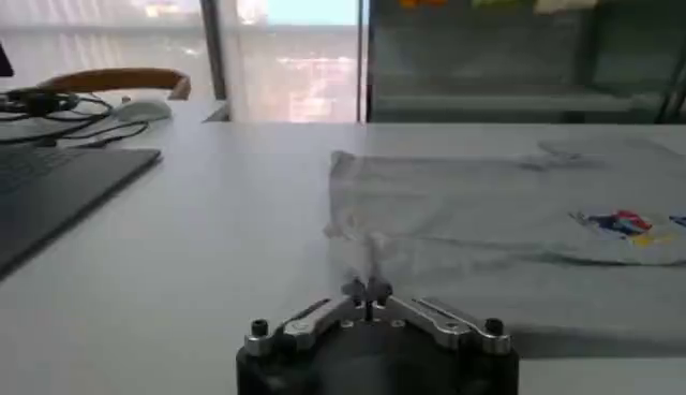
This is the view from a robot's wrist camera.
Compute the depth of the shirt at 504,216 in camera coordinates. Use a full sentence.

The depth of the shirt at 504,216 is 36.9 cm.

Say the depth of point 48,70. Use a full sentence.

Measured from the camera, point 48,70 is 176.5 cm away.

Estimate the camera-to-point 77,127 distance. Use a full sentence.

The depth of point 77,127 is 63.4 cm.

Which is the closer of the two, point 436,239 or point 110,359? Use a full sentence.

Looking at point 436,239 and point 110,359, the camera sits closer to point 110,359.

